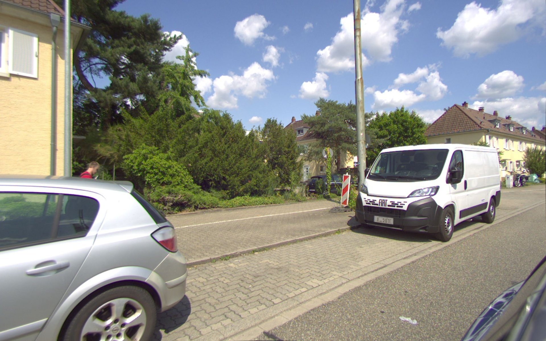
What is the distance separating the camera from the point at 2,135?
8246 millimetres

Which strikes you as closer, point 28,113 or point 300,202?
point 28,113

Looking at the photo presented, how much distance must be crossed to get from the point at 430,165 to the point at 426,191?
6.10 feet

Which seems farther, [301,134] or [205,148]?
[301,134]

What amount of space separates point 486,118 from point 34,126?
1864 inches

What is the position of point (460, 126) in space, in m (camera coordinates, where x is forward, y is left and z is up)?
(35.71, -24.24, 5.00)

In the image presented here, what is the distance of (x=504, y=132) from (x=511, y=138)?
10.3 ft

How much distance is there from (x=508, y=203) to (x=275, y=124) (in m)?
11.6

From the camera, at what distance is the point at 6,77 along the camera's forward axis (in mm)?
8299

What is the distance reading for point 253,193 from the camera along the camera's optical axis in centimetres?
1382

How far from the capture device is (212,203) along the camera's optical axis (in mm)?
10357

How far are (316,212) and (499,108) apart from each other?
51778 mm

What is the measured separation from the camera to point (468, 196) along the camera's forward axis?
6.79 m

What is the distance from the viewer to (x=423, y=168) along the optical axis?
763 centimetres

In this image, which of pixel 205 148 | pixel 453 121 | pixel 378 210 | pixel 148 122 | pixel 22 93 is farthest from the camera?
pixel 453 121

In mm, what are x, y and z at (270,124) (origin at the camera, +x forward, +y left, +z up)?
(16392, -58, 2372)

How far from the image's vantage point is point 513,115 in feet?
160

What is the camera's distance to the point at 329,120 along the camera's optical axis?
34.6 metres

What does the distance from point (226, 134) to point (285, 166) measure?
12.2 feet

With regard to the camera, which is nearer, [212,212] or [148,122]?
[212,212]

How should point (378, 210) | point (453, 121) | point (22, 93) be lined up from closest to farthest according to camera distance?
point (378, 210) → point (22, 93) → point (453, 121)

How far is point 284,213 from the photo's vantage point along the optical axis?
9.40 m

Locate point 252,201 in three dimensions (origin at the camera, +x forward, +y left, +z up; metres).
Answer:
(11.43, 0.66, -1.35)
